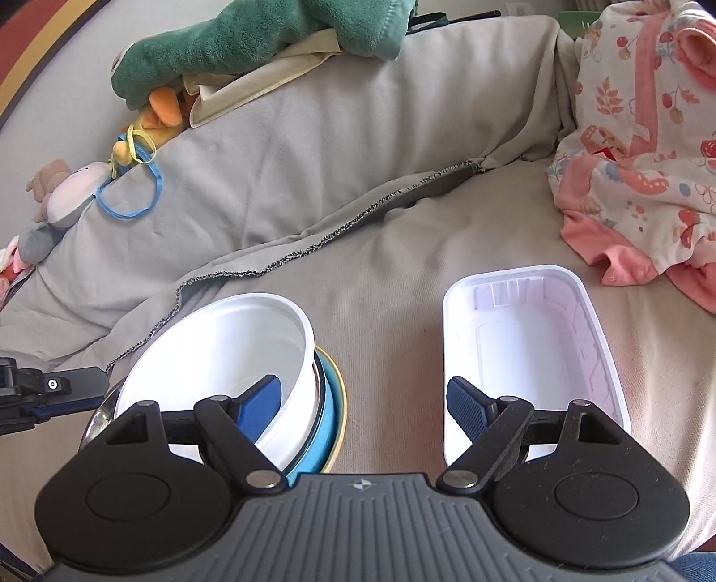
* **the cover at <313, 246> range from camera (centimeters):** 49
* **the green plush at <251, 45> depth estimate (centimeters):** 36
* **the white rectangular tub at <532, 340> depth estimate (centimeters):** 25
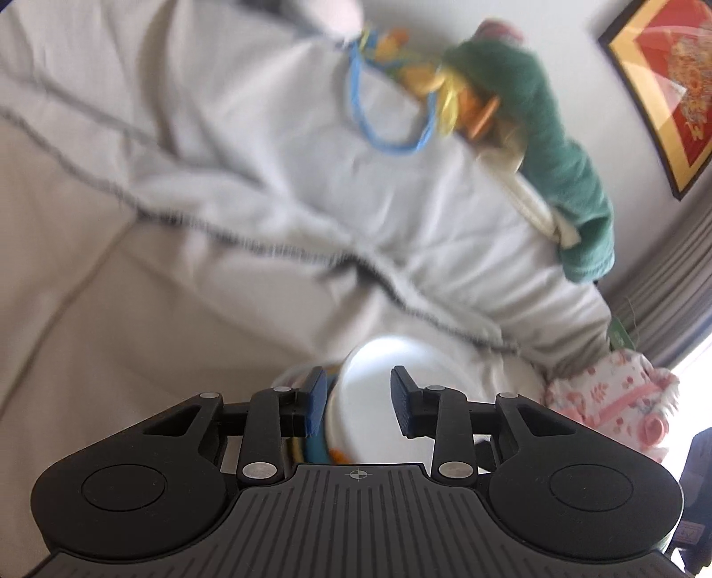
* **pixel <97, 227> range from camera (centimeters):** 29
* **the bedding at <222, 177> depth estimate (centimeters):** 42
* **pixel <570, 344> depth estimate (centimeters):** 78
